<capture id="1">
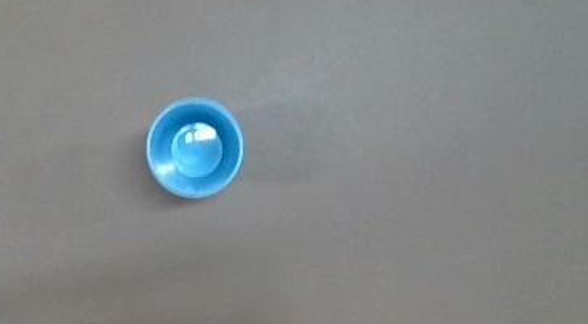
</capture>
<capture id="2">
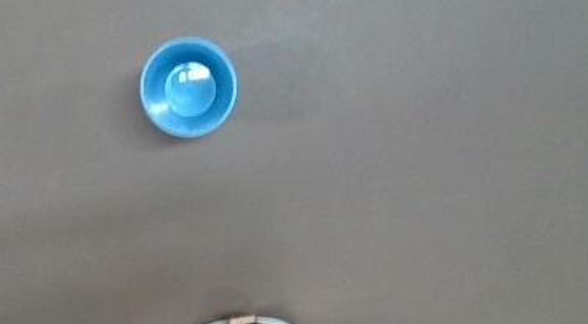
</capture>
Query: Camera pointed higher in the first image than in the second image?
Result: yes
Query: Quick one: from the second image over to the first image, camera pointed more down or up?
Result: up
